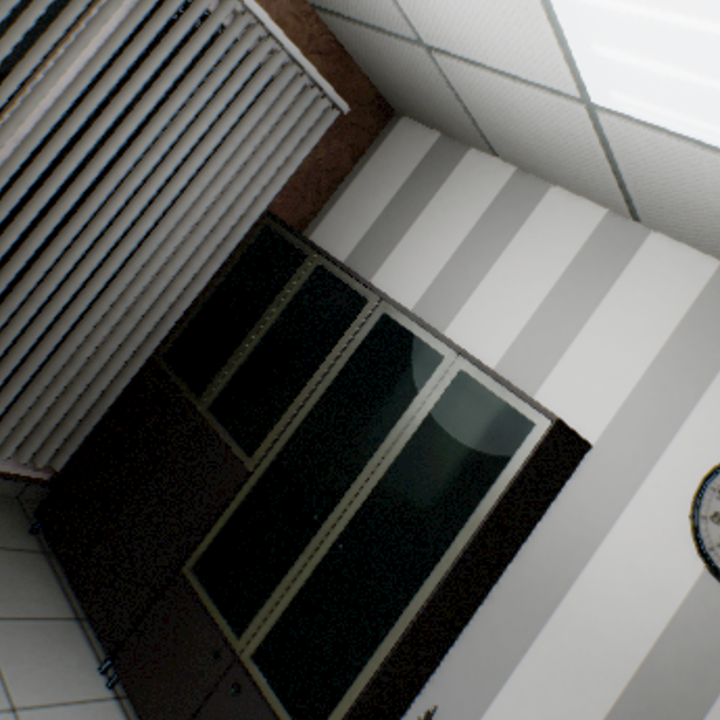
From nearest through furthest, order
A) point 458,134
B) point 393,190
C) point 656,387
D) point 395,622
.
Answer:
point 395,622, point 656,387, point 458,134, point 393,190

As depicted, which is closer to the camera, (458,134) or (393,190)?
(458,134)

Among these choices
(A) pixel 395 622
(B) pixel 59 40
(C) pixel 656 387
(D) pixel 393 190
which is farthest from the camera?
(D) pixel 393 190

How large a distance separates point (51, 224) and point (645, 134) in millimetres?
2804

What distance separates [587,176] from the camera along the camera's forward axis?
313cm

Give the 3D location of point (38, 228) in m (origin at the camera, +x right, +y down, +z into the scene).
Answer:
(-1.54, -0.67, 3.49)

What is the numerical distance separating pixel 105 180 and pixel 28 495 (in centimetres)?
201

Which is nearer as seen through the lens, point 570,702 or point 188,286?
point 570,702

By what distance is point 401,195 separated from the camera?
421 centimetres

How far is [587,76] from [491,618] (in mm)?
2353

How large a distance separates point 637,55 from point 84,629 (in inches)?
143

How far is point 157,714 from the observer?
127 inches

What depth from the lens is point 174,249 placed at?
390 centimetres

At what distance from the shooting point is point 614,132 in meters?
2.52

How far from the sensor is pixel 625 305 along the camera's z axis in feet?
10.4

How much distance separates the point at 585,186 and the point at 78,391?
9.91 feet

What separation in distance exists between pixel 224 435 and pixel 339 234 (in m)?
1.55

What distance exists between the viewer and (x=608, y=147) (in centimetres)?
271

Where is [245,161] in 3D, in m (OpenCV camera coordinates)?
(-0.68, -1.25, 4.19)

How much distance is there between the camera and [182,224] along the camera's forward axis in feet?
12.8

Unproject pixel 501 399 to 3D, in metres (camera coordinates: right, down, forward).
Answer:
(0.61, 0.16, 2.77)

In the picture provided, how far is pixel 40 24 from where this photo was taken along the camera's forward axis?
128 inches

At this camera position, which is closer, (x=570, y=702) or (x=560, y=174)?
(x=570, y=702)
